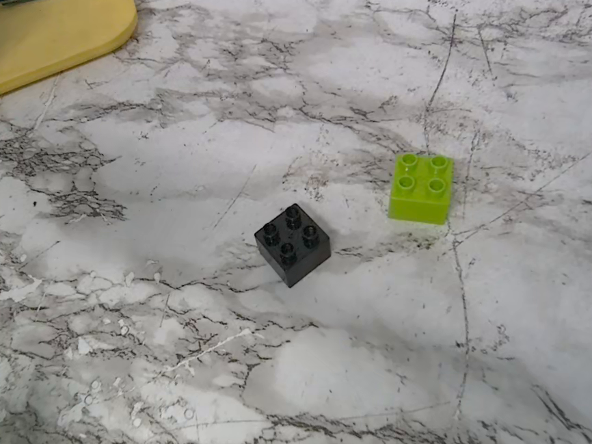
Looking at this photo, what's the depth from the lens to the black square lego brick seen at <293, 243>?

approx. 26 centimetres

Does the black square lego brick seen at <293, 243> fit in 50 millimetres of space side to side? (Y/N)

Y

